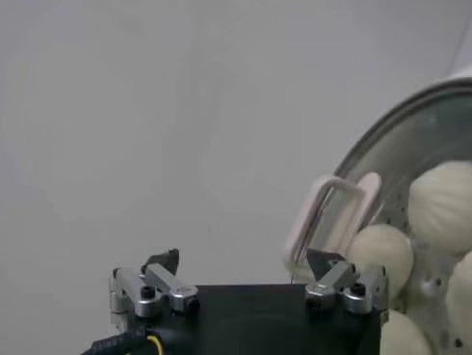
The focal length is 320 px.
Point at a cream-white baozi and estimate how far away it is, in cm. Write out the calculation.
Location: (458, 204)
Endpoints: (458, 161), (458, 252)
Size in the image = 252 − 161 = 91 px
Real size ≈ 7.4 cm
Depth = focal length × real size ÷ size in the image = 320 × 7.4 ÷ 91 = 26.0 cm
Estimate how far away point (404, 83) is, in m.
0.61
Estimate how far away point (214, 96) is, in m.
0.57
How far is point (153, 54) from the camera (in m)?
0.56
